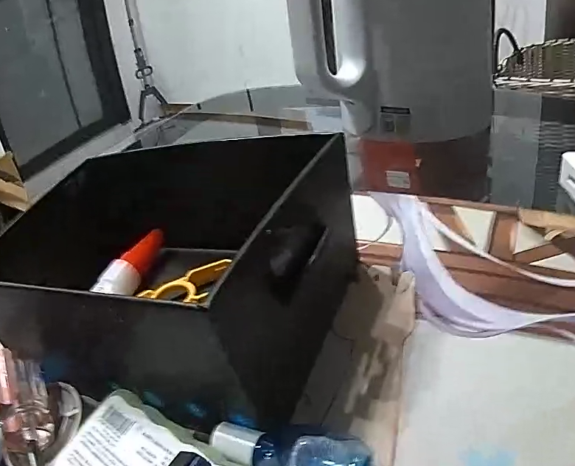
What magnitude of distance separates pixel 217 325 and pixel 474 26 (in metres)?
0.33

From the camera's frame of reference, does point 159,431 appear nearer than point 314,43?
Yes

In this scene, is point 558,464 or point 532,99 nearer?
point 558,464

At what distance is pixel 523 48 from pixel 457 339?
0.89 m

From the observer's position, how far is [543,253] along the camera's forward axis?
0.22 metres

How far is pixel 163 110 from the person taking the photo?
2272 mm

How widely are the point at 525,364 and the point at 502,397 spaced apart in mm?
21

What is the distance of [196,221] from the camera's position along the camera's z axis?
0.27 m

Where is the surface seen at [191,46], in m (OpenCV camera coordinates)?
(-0.470, -0.851, 1.909)

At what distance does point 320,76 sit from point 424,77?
8.7cm

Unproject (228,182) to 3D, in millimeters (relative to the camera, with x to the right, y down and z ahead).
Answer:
(-32, -28, 245)

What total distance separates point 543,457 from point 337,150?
0.15 m

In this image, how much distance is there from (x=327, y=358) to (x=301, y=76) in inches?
9.40

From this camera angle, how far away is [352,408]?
164 mm

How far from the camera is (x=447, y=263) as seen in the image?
0.23 meters

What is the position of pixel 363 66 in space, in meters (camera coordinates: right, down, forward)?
(0.055, -0.139, 0.352)

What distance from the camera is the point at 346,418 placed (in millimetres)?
161

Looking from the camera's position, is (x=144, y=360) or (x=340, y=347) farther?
(x=340, y=347)

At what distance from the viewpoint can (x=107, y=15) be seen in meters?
1.98

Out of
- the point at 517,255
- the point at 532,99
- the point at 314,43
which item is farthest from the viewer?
the point at 532,99

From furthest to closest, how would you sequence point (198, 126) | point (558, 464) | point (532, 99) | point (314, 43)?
point (198, 126)
point (532, 99)
point (314, 43)
point (558, 464)

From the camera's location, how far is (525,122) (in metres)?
0.39

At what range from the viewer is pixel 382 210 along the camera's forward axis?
281mm
